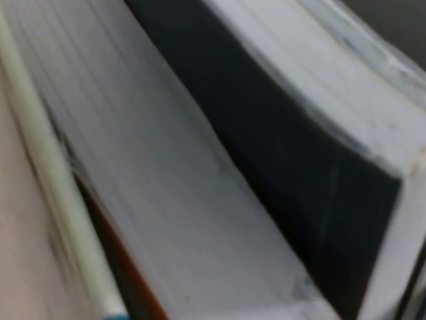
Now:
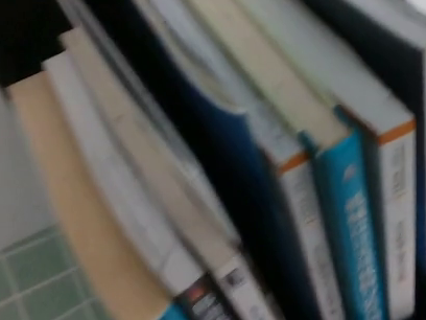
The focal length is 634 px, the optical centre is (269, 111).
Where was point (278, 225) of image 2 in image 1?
out of view
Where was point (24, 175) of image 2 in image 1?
out of view
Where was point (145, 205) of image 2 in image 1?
out of view
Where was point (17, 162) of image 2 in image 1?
out of view
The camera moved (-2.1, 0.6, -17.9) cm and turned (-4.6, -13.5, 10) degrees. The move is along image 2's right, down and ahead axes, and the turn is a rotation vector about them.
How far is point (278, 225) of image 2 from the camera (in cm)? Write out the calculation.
Same point in image 1: out of view, so can't triangulate
Estimated depth ~ 31.8 cm
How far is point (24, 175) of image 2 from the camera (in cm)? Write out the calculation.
Same point in image 1: out of view, so can't triangulate
Estimated depth ~ 55.7 cm
